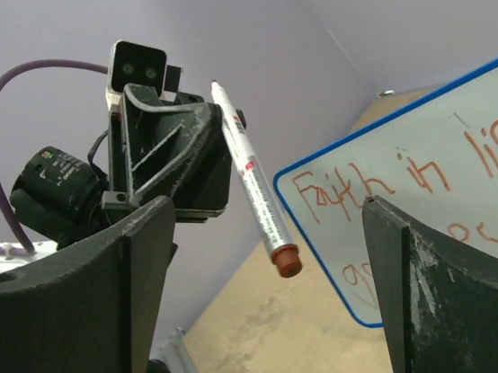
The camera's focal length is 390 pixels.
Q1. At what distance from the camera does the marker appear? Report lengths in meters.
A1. 0.14 metres

